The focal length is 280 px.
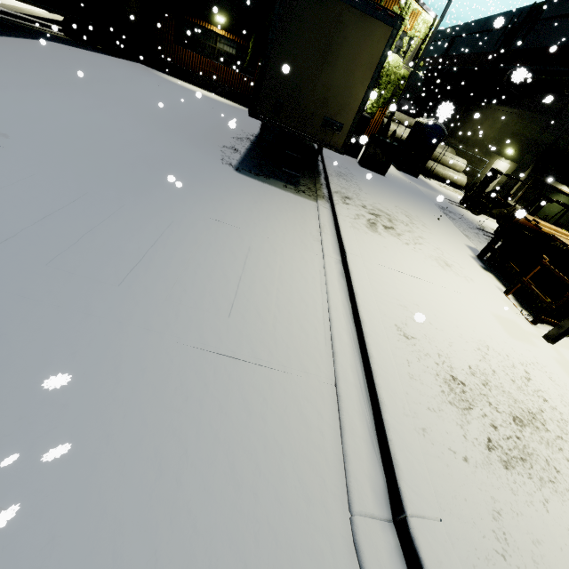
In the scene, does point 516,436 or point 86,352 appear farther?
point 516,436

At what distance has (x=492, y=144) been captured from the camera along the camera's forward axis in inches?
753

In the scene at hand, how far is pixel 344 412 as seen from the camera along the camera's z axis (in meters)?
3.17

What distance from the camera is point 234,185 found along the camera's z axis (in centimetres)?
714

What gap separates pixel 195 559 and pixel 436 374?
3403 mm

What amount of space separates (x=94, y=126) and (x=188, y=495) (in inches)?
322

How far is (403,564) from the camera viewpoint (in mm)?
2301

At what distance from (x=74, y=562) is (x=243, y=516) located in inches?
43.0

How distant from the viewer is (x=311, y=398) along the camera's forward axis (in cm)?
326

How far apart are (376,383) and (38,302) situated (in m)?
3.84

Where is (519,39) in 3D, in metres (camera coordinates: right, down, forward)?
(16.31, -16.99, 19.73)

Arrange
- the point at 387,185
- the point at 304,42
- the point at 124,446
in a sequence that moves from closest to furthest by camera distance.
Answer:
1. the point at 124,446
2. the point at 304,42
3. the point at 387,185

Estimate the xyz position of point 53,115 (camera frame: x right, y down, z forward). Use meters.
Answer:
(-5.34, -3.92, 6.59)

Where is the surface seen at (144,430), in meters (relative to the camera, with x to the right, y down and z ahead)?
(-1.20, 1.25, 2.44)

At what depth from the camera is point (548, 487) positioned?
3133 millimetres

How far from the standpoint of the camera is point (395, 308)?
4.83m

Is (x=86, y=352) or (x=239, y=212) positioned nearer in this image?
(x=86, y=352)

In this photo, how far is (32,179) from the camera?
14.8ft

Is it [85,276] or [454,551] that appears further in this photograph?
[85,276]

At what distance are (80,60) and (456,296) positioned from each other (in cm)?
1563

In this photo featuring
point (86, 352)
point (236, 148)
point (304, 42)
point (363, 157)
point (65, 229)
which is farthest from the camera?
point (363, 157)

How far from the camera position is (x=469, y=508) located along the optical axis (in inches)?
104

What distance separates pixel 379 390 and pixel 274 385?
123cm
